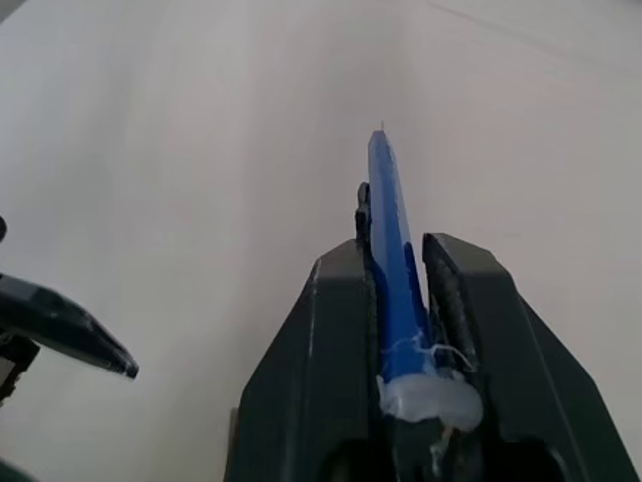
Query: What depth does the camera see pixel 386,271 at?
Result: That's 7.9 centimeters.
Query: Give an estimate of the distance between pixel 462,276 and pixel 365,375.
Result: Roughly 2.0 centimeters in a straight line.
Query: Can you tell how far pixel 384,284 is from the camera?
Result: The depth is 7.7 centimeters.
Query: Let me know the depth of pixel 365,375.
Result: 6.3 centimeters, roughly.
